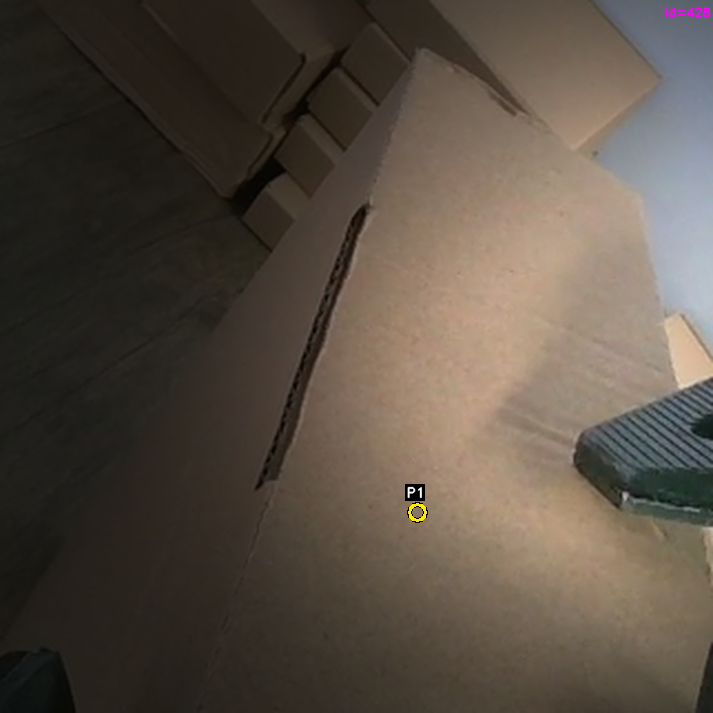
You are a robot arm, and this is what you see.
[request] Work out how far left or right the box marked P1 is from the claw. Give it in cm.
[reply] 0.4 cm right.
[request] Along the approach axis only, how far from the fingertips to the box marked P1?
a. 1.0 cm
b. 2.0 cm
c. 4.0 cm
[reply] b
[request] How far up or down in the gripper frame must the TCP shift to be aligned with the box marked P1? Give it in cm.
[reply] 1.1 cm up.
